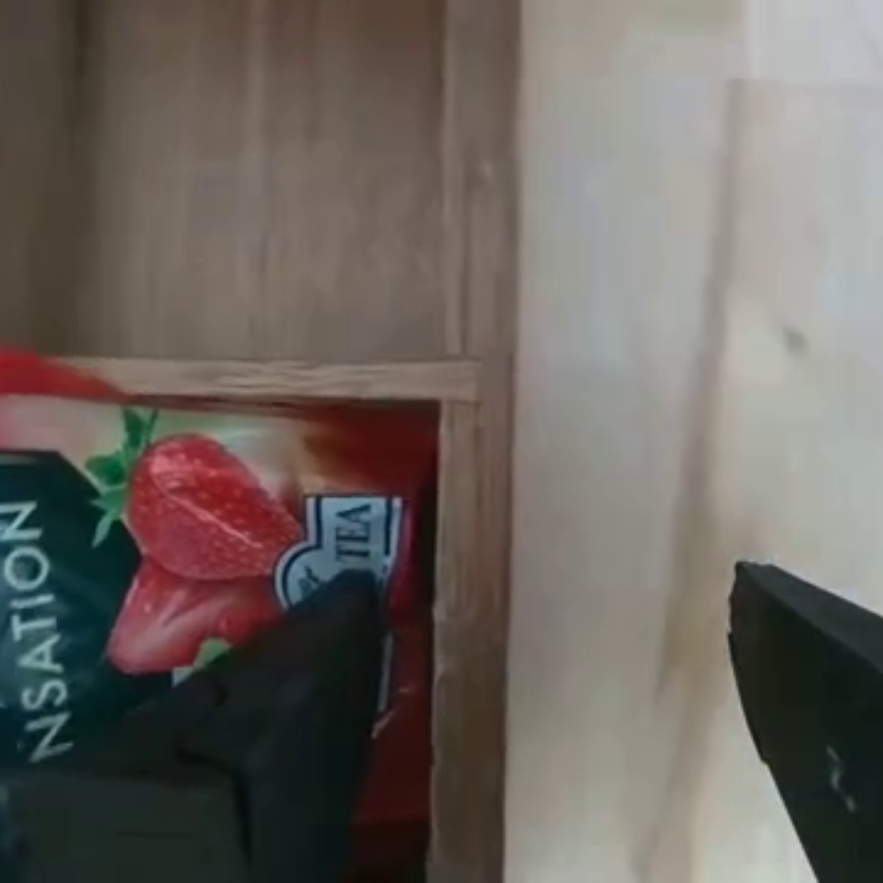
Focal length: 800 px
Distance from the claw tips to the red strawberry sachet at (x=57, y=531) is estimated at 6.1 cm.
